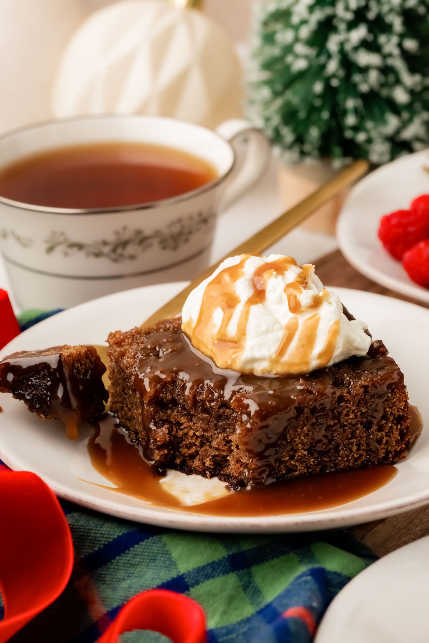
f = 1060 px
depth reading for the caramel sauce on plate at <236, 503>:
29 cm
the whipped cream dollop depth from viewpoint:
30 cm
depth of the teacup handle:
47 cm
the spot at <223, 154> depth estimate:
42 cm
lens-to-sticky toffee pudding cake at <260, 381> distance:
29 cm
